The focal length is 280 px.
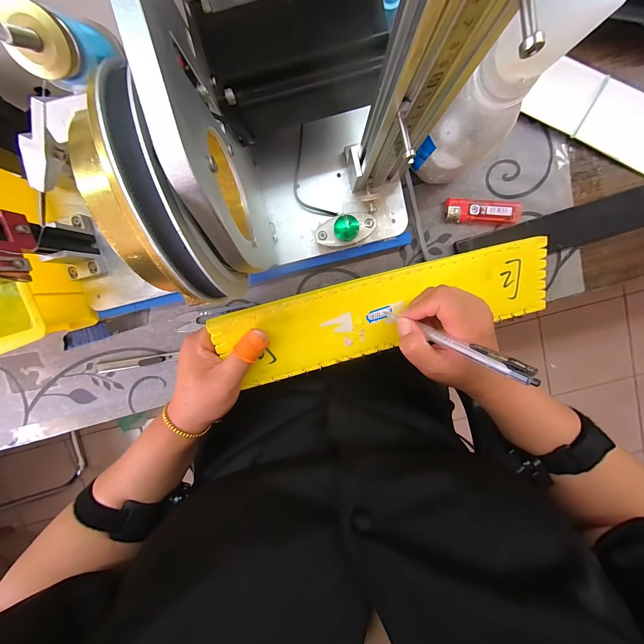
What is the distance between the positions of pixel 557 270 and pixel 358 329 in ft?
0.784

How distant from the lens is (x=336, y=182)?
283 mm

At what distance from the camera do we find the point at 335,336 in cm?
28.8

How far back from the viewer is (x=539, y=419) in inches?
10.76

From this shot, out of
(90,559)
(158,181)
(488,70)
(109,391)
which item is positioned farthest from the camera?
(109,391)

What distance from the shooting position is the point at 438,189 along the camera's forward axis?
0.997 feet

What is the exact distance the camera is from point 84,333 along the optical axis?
32.8cm

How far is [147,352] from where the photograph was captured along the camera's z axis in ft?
1.098

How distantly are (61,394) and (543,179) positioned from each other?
61.4 cm

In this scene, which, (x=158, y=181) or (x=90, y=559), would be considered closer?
(x=158, y=181)

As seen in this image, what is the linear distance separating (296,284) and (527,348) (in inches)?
40.42

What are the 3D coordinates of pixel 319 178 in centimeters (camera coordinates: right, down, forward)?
(-0.3, -14.6, 28.3)

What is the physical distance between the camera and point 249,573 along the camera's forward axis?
0.527 feet

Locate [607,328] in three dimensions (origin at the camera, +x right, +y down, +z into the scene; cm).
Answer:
(98.9, 2.2, 96.8)

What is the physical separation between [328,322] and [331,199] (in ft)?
0.413

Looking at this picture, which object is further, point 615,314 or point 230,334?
point 615,314

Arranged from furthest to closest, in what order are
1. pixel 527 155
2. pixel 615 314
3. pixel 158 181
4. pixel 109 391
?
pixel 615 314 > pixel 109 391 > pixel 527 155 > pixel 158 181

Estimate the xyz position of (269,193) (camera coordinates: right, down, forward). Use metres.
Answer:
(-0.053, -0.130, 0.282)

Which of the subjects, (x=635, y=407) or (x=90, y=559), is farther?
(x=635, y=407)

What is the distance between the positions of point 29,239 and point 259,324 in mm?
188

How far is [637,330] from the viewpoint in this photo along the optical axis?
0.966 meters

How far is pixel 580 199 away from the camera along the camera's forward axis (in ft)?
1.001

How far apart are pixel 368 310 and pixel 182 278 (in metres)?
0.192
